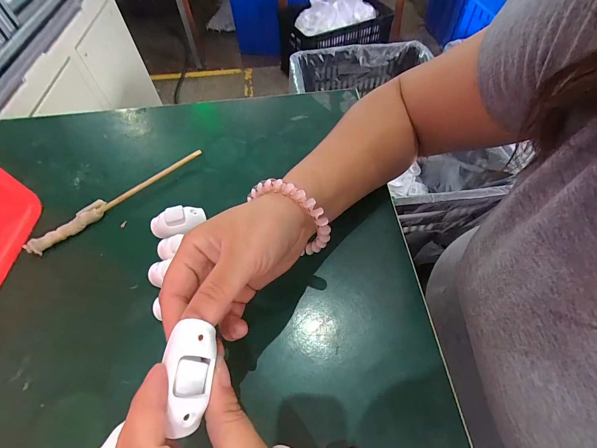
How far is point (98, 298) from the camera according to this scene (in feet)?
0.92

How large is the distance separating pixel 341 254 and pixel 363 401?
0.404 ft

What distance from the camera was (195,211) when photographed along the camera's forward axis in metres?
0.30

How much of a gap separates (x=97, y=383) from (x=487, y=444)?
1.076ft

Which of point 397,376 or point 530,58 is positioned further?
point 397,376

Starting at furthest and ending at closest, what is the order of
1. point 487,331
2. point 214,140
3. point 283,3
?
1. point 283,3
2. point 214,140
3. point 487,331

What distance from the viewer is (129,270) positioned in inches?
11.57

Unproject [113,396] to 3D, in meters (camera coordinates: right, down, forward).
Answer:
(-0.143, 0.134, 0.236)

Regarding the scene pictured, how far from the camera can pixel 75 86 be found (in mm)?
772

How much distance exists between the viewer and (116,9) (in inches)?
37.36

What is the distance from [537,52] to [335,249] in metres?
0.20

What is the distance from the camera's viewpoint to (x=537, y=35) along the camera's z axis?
0.18m

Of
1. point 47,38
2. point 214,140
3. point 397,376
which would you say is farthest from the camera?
point 47,38

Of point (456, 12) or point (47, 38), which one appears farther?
point (456, 12)

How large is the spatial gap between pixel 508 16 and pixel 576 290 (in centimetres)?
18.1

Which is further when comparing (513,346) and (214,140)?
(214,140)

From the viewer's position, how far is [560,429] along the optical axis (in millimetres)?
169

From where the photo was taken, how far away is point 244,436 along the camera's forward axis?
0.15 m

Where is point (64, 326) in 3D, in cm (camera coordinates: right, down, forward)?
(-20.6, 9.0, 26.7)

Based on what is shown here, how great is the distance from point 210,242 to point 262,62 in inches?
84.76

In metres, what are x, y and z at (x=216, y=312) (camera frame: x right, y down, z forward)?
(-0.046, 0.050, 0.170)

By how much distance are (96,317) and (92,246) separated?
7.8cm

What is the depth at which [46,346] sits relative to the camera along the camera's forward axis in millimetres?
257
